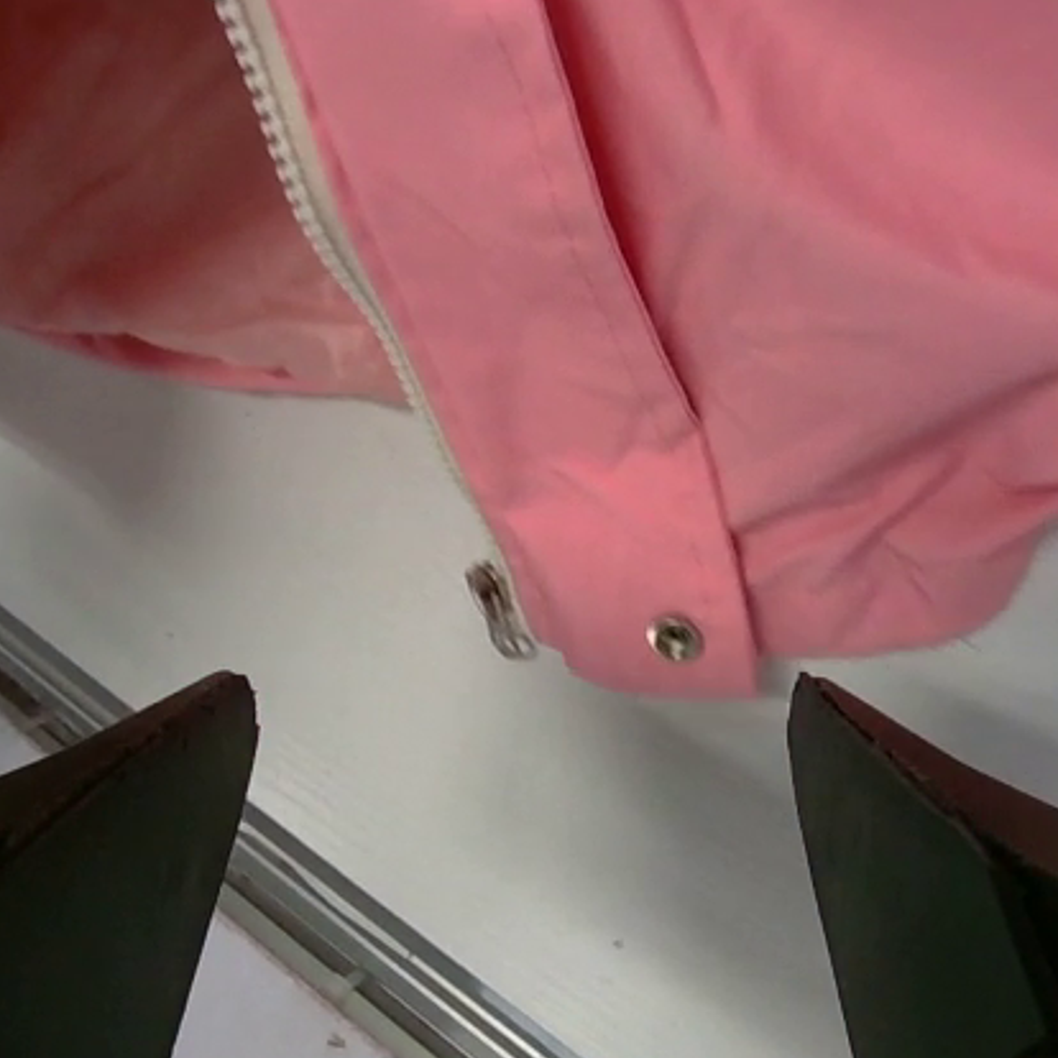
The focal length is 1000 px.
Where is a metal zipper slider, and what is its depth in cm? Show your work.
Location: (479, 571)
Edges: (478, 566), (519, 657)
Size in pixels = sqrt((519 - 478)^2 + (657 - 566)^2) = 100 px
True size: about 2.5 cm
Depth = focal length * true size / size in pixels = 1000 * 2.5 / 100 = 25.0 cm
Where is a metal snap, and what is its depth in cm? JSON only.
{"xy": [673, 635], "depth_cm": 19.9}
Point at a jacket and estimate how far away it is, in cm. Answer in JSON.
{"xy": [780, 277], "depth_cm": 15.8}
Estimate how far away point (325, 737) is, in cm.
29.3
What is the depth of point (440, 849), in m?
0.281
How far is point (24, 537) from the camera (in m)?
0.345
